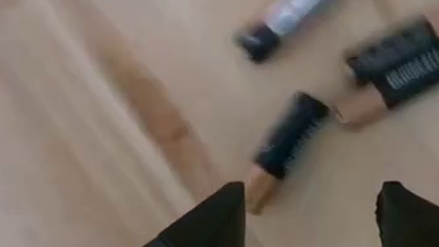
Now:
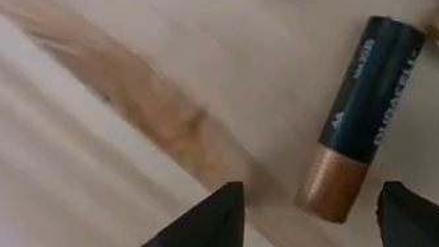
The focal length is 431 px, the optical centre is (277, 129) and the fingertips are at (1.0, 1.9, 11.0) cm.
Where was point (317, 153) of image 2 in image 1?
[251, 167]
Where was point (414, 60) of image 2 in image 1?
[319, 122]
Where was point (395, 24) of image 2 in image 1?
[311, 99]
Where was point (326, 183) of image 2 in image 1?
[254, 188]
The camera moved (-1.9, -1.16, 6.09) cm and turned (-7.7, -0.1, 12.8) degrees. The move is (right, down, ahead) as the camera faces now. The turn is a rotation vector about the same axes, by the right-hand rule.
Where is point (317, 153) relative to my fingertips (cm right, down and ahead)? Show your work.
Same point in image 1: (251, 167)
Lens distortion: small
With the camera's turn undone = (251, 167) rotated by (7.7, 0.1, -12.8) degrees = (254, 114)
Shift in x = 254 − 317 = -63 px
Pixels from centre = 254 − 277 = -23 px
Depth = (focal length × move right − pixels from centre × move ahead) / shift = (431 × (-1.9) − (-23) × 6.09) / (-63) = (-818.9 − (-140.07)) / (-63) = -678.83 / (-63) = 10.8 cm
Right of the camera = (x − centre x) × depth / focal length = (317 − 277) × 10.8 / 431 = 1.0 cm
Down from the camera = (y − centre y) × depth / focal length = (153 − 129) × 10.8 / 431 = 0.6 cm
Offset = (right, down, depth) − fingertips = (1.0, 0.6, 10.8) − (1.0, 1.9, 11.0) = (0.0, -1.3, -0.2) cm
Would closing now pinch that exact spot? maybe
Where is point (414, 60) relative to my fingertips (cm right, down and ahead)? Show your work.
Same point in image 1: (319, 122)
Lens distortion: small
With the camera's turn undone = (319, 122) rotated by (7.7, 0.1, -12.8) degrees = (311, 55)
Shift in x = 311 − 414 = -103 px
Pixels from centre = 311 − 277 = 34 px
Depth = (focal length × move right − pixels from centre × move ahead) / shift = (431 × (-1.9) − 34 × 6.09) / (-103) = (-818.9 − 207.06) / (-103) = -1025.96 / (-103) = 10.0 cm
Right of the camera = (x − centre x) × depth / focal length = (414 − 277) × 10.0 / 431 = 3.2 cm
Down from the camera = (y − centre y) × depth / focal length = (60 − 129) × 10.0 / 431 = -1.6 cm
Offset = (right, down, depth) − fingertips = (3.2, -1.6, 10.0) − (1.0, 1.9, 11.0) = (2.2, -3.5, -1.0) cm
Would closing now pinch that exact spot? no
